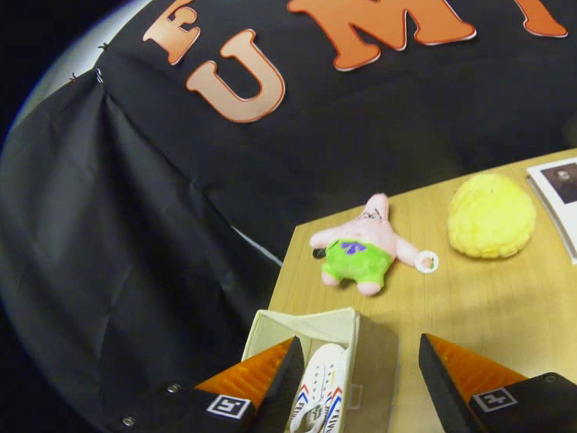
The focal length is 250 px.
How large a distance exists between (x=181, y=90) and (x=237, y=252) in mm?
857

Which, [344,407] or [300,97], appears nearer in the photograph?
[344,407]

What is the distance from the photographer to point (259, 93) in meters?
0.741

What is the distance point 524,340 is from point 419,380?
20.1cm

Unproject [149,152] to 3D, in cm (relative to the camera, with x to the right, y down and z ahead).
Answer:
(-66.2, -34.0, 101.7)

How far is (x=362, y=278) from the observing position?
0.497m

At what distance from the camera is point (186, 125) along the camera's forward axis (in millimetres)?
939

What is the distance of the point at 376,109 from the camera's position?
0.640 meters

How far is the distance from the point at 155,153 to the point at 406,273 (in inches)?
44.89

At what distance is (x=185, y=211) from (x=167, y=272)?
1.000 ft

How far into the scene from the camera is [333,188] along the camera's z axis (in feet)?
3.073

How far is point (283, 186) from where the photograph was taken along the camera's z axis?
1026mm

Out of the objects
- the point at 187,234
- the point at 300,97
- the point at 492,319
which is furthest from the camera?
the point at 187,234

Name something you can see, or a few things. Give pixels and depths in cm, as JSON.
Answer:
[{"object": "yellow fluffy ball", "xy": [490, 217], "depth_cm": 33.0}, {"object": "open storage box", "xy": [365, 380], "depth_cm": 28.2}, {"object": "pink plush star", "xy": [362, 236], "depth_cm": 53.4}]

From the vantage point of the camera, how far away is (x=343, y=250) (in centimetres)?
53.5

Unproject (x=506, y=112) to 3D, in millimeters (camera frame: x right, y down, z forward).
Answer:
(564, -361, 454)

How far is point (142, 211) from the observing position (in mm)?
956

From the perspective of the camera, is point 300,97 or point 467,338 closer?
point 467,338
